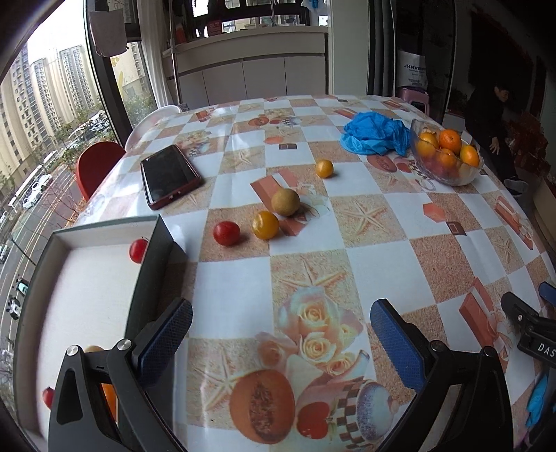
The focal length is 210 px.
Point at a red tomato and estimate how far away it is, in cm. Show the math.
Location: (226, 231)
Edges: (226, 221), (226, 245)
Apparent size = 245 − 221 = 24 px
Actual size ≈ 2.1 cm
Distance = focal length × actual size / apparent size = 210 × 2.1 / 24 = 18.4 cm
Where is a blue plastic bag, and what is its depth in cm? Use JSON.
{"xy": [371, 132], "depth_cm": 25.8}
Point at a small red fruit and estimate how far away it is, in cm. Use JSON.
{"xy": [313, 421], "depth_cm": 9.3}
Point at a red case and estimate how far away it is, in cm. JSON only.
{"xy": [186, 188], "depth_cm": 23.6}
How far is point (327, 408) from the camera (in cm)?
9.8
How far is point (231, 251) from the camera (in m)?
0.179
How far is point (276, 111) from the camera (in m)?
0.403
